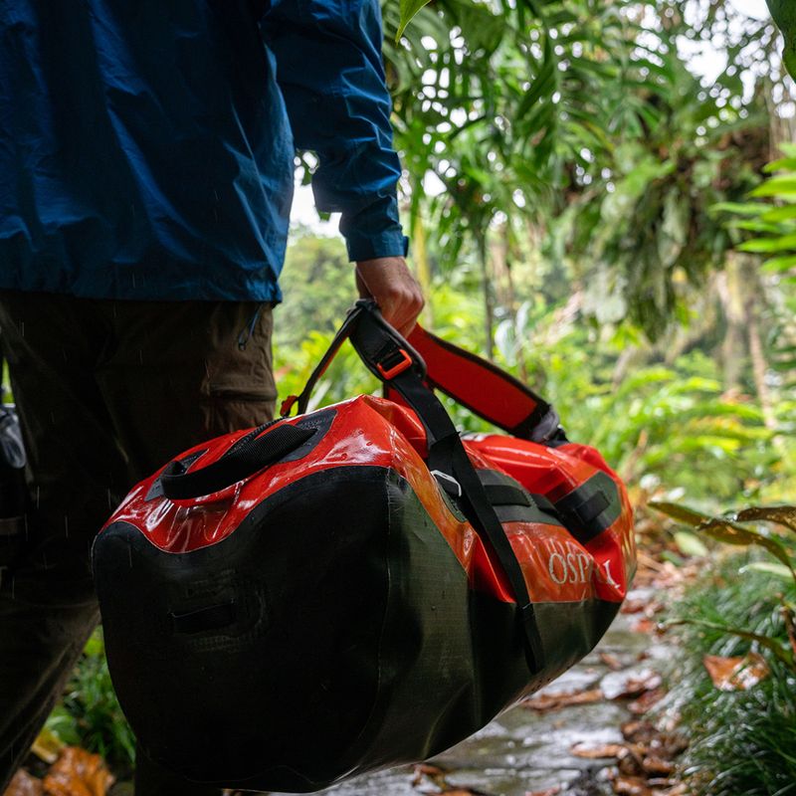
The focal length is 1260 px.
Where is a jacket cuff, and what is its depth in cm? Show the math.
Pixel: (374, 231)
Endpoints: (346, 244), (398, 221)
Apparent size = √((398 - 346)² + (244 - 221)²) = 57 px
Physical size ≈ 11.0 cm
Distance = focal length × physical size / apparent size = 1260 × 11.0 / 57 = 243.2 cm
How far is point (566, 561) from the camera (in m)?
2.33
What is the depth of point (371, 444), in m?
2.00
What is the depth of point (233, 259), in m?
2.45
